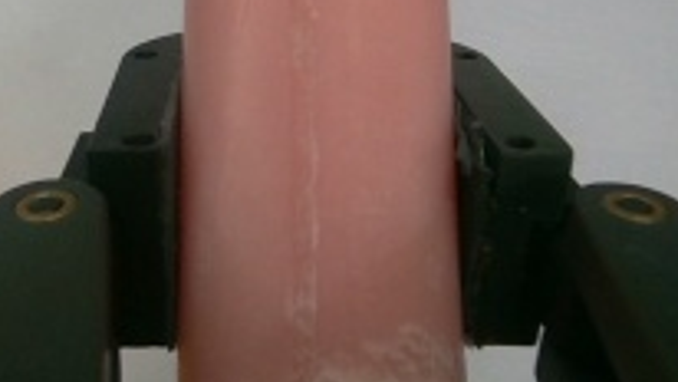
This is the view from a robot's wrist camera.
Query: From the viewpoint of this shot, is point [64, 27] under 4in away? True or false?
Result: False
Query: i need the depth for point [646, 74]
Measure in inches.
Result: 9.1in
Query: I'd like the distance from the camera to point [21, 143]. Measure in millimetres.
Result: 202mm
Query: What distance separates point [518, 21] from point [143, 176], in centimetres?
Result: 18.4cm
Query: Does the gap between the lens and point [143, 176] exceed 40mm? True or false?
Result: True
